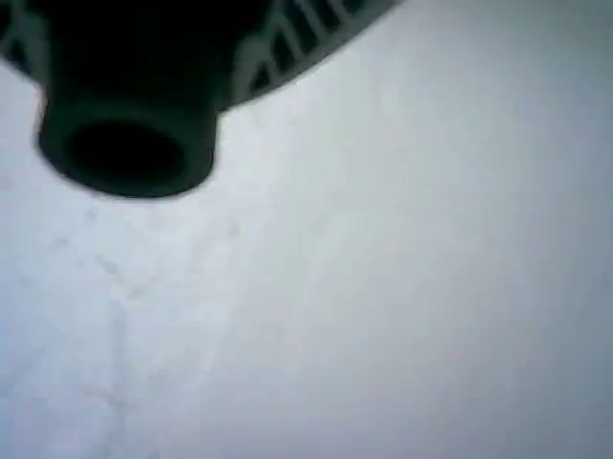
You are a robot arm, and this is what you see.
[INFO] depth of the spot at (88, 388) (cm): 25.6
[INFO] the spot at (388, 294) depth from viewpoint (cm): 25.5
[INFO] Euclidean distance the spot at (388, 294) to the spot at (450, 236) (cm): 4.9
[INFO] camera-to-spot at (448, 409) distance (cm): 27.1
